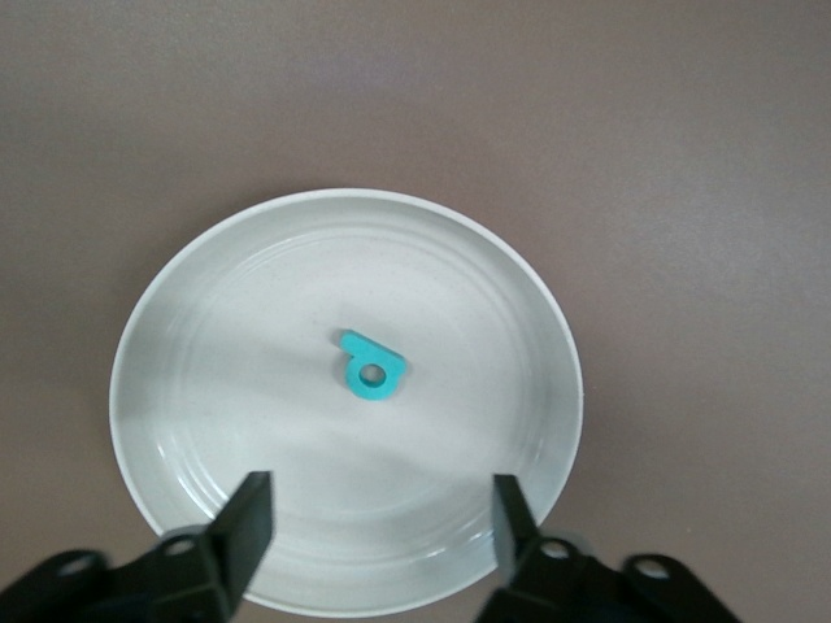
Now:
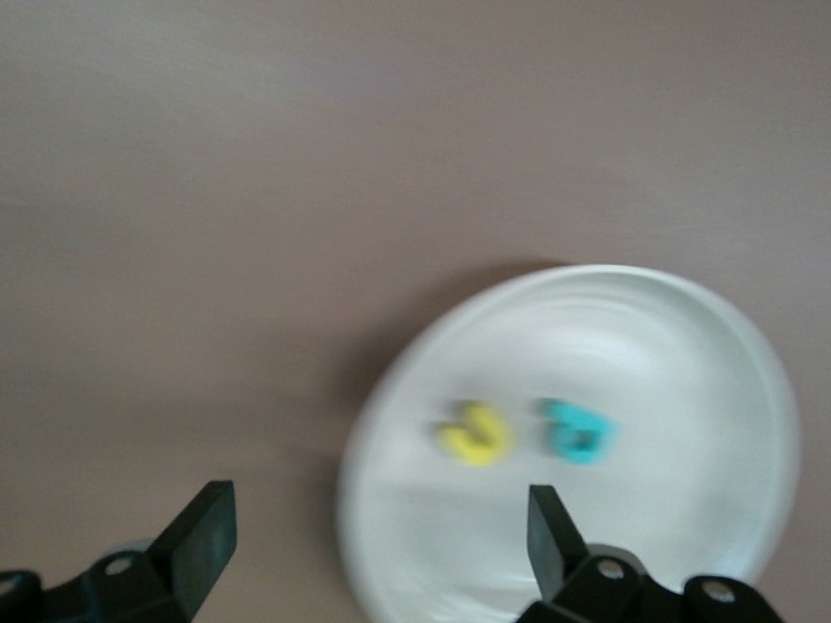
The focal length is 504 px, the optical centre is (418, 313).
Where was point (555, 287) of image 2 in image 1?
[341, 210]
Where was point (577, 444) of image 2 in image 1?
[365, 377]
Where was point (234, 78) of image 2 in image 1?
out of view
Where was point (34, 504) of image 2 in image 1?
out of view
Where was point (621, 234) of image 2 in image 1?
[435, 169]
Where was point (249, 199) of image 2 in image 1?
[37, 80]
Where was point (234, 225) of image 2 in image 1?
[21, 105]
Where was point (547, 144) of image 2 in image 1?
[358, 63]
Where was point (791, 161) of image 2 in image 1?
[631, 116]
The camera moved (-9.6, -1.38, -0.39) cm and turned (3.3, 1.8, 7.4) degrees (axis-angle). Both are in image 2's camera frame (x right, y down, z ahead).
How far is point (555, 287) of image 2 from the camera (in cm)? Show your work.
Match in image 1: (341, 210)
Lens distortion: small
With the camera's turn undone = (341, 210) rotated by (-3.3, -1.8, -7.4) degrees = (315, 251)
Shift in x = 315 - 555 = -240 px
Pixels from centre = 315 - 418 = -103 px
Depth = (focal length * move right - pixels from centre * move ahead) / shift = (504 * (-9.6) - (-103) * (-0.39)) / (-240) = (-4838.4 - 40.17) / (-240) = -4878.57 / (-240) = 20.3 cm
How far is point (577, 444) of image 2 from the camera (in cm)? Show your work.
Match in image 1: (365, 377)
Lens distortion: small
With the camera's turn undone = (365, 377) rotated by (-3.3, -1.8, -7.4) degrees = (359, 414)
Shift in x = 359 - 577 = -218 px
Pixels from centre = 359 - 418 = -59 px
Depth = (focal length * move right - pixels from centre * move ahead) / shift = (504 * (-9.6) - (-59) * (-0.39)) / (-218) = (-4838.4 - 23.01) / (-218) = -4861.41 / (-218) = 22.3 cm
